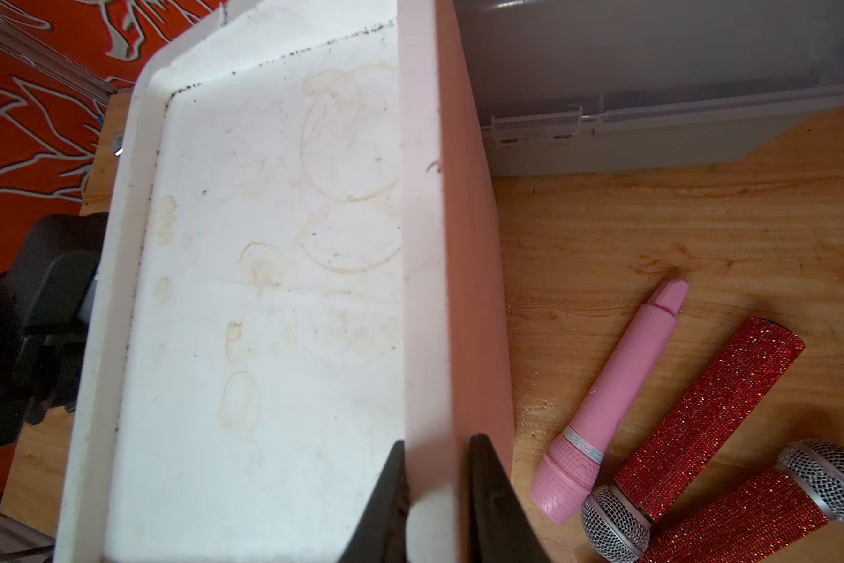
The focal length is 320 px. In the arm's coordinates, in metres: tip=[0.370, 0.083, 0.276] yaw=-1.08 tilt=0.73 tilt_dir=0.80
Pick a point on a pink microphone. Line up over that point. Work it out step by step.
Pink microphone: at (613, 404)
Spot straight below the gripper: (445, 455)
Gap right in the picture ≈ 0.093 m
Gap up in the picture ≈ -0.015 m (measured in the arm's xy plane; from this camera angle, the point appears above the landing spot)
Picture right, in the arm's axes = (cos(yaw), sin(yaw)) = (cos(-1.08), sin(-1.08)) = (0.471, -0.882)
Picture up, in the arm's axes = (-sin(yaw), cos(yaw)) = (0.882, 0.471)
Move = gap right × picture right + gap up × picture up = 0.093 × (0.471, -0.882) + (-0.015) × (0.882, 0.471) = (0.031, -0.089) m
Goal = tip + move = (0.370, 0.083) + (0.031, -0.089) = (0.401, -0.006) m
Length of the move = √(0.031² + (-0.089)²) = 0.094 m
Already lined up (within 0.02 m)? 0.094 ≥ 0.02, so no
